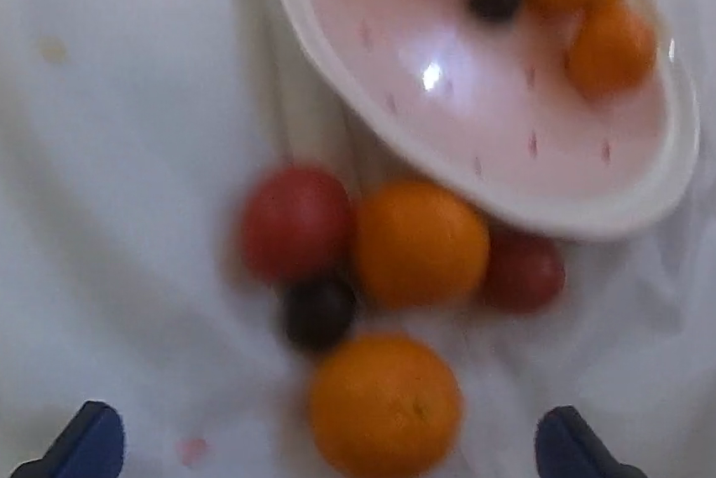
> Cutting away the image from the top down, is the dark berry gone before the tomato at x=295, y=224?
no
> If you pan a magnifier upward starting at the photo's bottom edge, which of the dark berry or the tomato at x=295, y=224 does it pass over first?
the dark berry
